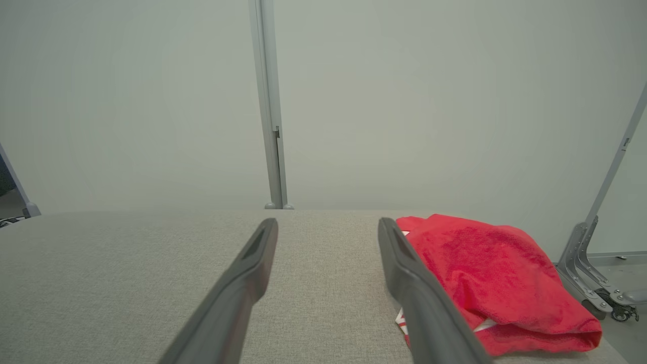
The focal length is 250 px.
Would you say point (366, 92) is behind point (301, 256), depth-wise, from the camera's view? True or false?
true
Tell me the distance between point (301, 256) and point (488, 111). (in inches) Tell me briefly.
~26.9 inches
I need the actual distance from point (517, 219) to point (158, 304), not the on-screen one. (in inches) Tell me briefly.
~39.3 inches
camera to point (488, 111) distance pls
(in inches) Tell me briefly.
Approximately 27.4 inches.
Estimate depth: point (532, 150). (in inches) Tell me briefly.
Close to 28.5 inches.
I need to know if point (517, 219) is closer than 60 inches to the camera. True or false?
true
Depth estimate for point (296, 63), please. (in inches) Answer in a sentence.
It's about 27.4 inches away.
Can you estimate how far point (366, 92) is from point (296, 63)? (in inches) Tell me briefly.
Somewhere around 8.3 inches.
